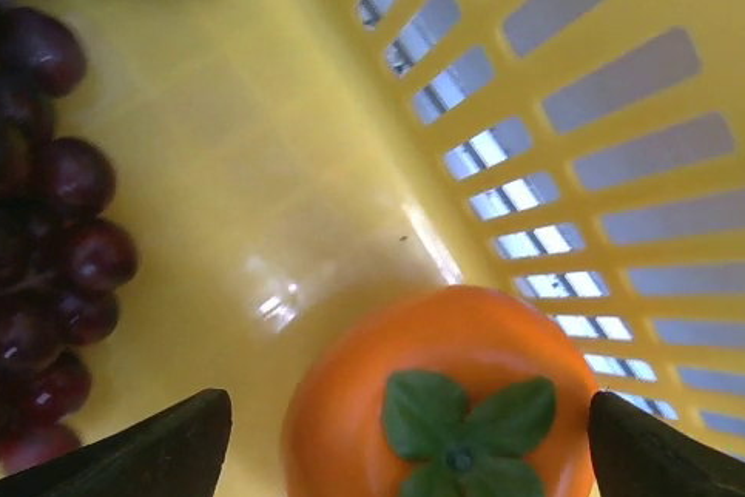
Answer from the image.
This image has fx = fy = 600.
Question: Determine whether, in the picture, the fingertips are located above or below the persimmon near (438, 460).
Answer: Above

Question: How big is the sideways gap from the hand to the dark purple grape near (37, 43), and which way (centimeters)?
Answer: Left 8 centimeters

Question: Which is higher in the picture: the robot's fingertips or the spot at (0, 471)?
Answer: The robot's fingertips

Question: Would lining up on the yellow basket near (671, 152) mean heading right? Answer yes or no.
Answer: Yes

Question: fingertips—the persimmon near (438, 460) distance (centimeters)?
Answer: 2 centimeters

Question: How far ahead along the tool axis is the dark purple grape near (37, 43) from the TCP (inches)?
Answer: 2 inches

